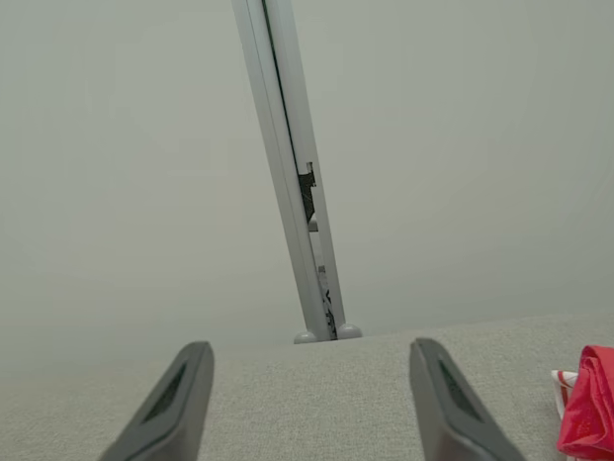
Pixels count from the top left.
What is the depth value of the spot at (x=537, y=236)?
696 mm
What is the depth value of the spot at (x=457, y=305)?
738 mm
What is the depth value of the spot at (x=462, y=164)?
683 mm
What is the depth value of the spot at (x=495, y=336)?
425 mm
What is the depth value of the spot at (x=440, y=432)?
79 mm
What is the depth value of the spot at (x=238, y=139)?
698 mm
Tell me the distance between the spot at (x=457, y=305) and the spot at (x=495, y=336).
320 mm
